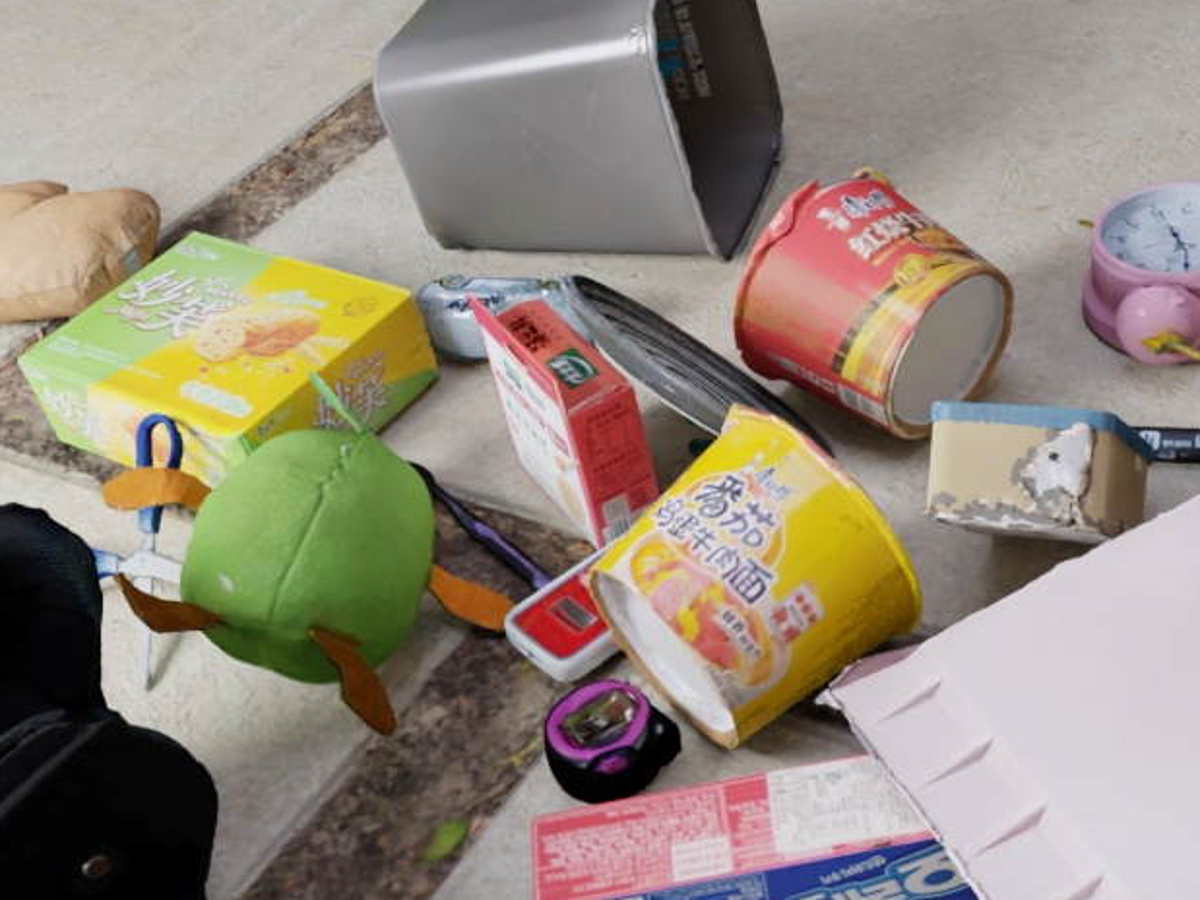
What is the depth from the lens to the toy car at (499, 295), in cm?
112.7
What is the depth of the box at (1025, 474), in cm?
86.5
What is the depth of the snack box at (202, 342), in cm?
112.0
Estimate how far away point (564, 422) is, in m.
0.960
